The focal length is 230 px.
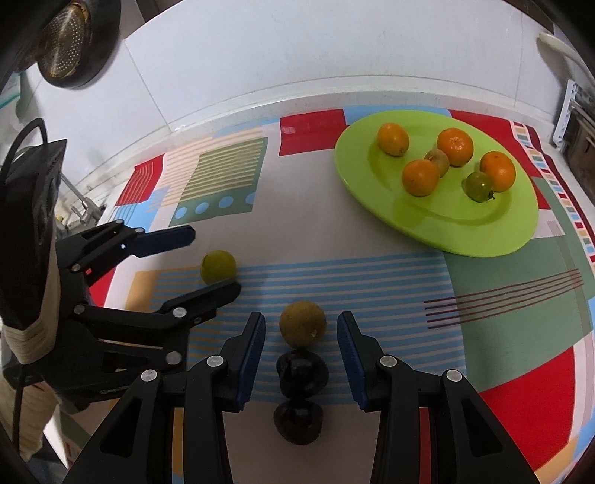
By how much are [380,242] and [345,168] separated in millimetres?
71

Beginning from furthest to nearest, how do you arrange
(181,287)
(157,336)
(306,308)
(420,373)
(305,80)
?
(305,80)
(181,287)
(306,308)
(157,336)
(420,373)

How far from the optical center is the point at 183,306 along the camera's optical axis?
0.112m

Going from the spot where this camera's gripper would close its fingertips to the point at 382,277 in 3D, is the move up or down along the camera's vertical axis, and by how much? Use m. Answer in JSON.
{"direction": "up", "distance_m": 0.022}

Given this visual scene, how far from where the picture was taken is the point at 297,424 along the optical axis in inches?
3.53

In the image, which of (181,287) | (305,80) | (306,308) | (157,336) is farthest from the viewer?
(305,80)

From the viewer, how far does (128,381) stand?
0.066 meters

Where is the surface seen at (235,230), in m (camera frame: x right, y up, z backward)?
(-0.058, 0.022, -0.195)

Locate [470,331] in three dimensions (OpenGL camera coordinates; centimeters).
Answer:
(10.9, -4.9, -11.2)

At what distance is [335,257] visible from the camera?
0.161 metres

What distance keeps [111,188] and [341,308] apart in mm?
514

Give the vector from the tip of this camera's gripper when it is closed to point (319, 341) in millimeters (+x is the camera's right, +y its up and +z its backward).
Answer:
(10, -16, -3)

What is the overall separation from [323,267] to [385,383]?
0.099 m

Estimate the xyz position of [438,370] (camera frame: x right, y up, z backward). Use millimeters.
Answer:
(82, -68, -106)

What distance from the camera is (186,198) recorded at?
24.0cm

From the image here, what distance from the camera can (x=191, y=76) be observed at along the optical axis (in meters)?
0.214

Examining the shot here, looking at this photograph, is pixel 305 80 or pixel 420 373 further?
pixel 305 80

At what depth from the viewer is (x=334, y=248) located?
165mm

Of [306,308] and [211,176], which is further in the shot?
[211,176]

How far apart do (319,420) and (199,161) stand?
12.58 inches

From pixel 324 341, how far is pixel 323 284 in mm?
38

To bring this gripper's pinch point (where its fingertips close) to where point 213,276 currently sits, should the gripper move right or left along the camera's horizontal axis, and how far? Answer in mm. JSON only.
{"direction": "left", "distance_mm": 62}

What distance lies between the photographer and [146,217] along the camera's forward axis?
24.5 cm

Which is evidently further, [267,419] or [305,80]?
[305,80]

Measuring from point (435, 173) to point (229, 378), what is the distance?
0.187m

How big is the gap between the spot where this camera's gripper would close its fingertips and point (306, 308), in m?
0.010

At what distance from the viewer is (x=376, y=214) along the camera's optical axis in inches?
5.97
